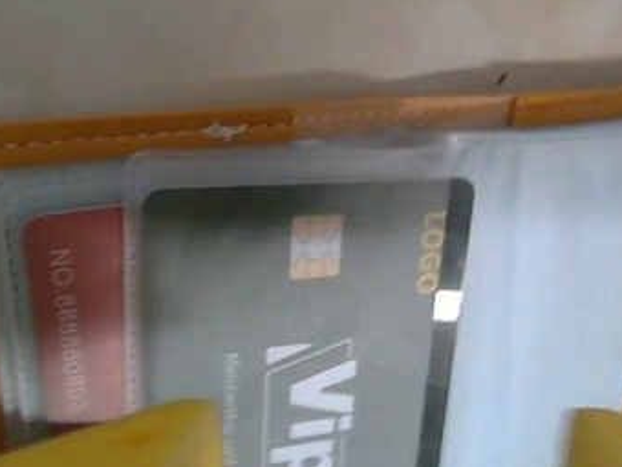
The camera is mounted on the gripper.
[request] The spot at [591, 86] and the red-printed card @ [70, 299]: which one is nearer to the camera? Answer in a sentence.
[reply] The red-printed card @ [70, 299] is the nearer one.
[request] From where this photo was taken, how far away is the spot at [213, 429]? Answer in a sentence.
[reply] It's about 9.5 centimetres away.
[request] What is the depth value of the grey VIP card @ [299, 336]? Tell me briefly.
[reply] 12.8 centimetres or so.
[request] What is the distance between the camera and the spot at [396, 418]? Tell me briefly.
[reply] About 14.4 centimetres from the camera.
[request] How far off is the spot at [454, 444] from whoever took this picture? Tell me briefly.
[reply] Maybe 15.4 centimetres.
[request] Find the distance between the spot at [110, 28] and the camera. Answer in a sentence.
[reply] The depth is 10.5 centimetres.
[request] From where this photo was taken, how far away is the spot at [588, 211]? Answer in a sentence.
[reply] I'd say 14.5 centimetres.
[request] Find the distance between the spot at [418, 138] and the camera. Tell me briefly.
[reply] Roughly 12.6 centimetres from the viewpoint.
